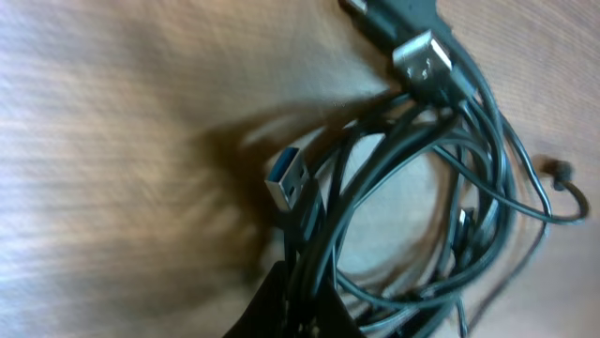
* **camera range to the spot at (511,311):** 232 mm
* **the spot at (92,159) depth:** 70 mm
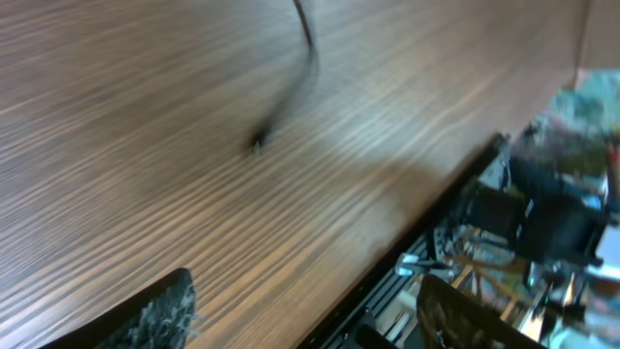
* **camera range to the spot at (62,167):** 157 mm
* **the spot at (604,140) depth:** 1983 mm
